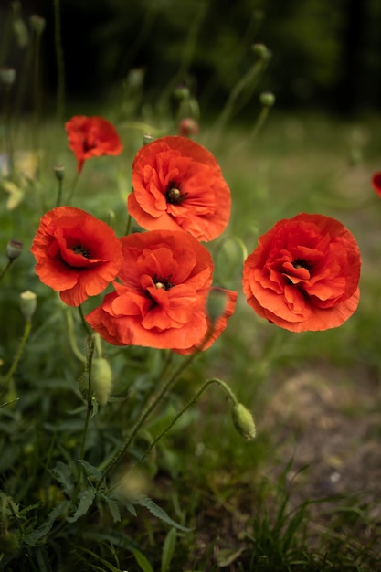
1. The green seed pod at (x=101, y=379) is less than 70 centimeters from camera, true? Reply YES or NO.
YES
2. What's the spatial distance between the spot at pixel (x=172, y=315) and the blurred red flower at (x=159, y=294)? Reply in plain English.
Measured in 3D, the distance from the spot at pixel (x=172, y=315) to the blurred red flower at (x=159, y=294) is 1.5 centimeters.
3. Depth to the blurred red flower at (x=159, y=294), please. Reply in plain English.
Measured from the camera, the blurred red flower at (x=159, y=294) is 53.4 centimeters away.
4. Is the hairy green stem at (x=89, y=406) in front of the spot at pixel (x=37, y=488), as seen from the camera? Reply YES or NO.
YES
